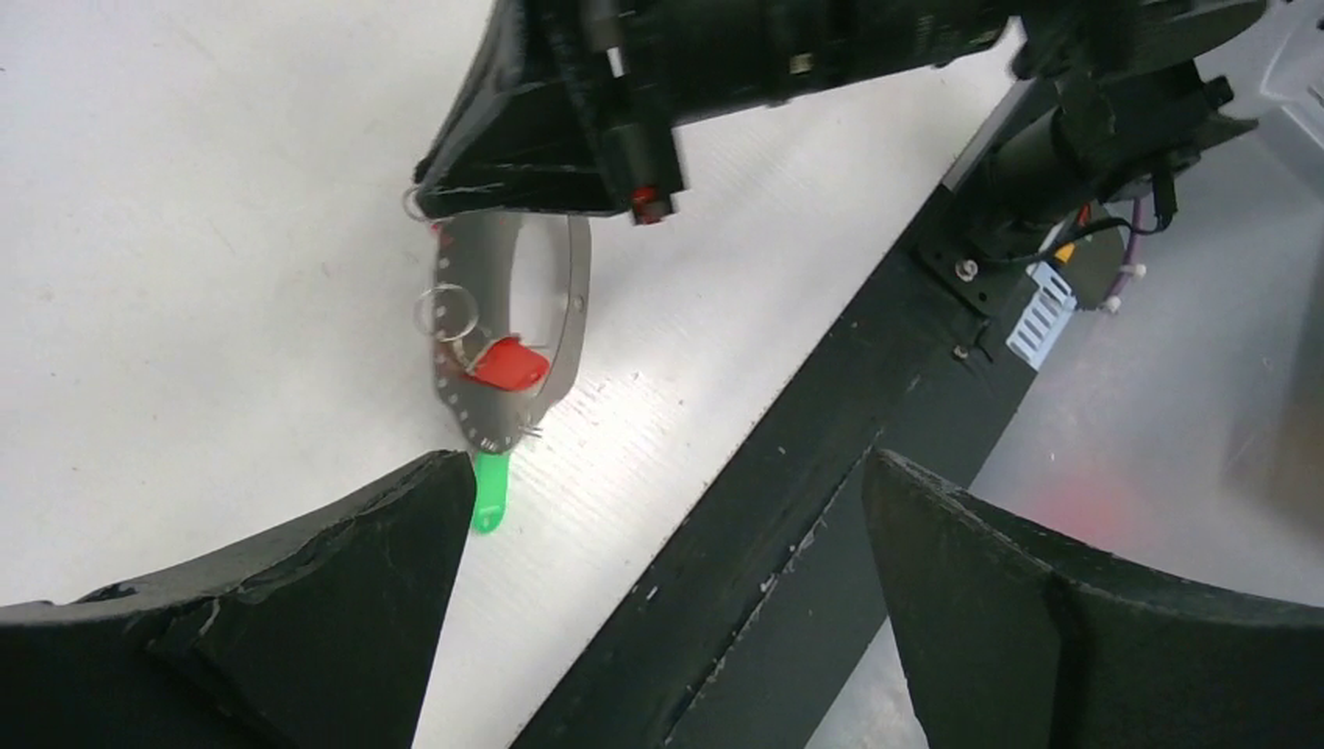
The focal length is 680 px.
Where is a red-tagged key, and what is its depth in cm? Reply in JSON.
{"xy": [512, 367], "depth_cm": 28.7}
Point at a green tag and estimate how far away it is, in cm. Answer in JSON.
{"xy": [498, 479], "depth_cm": 33.6}
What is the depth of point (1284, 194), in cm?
52.4
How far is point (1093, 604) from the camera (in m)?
0.068
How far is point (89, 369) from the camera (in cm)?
31.4
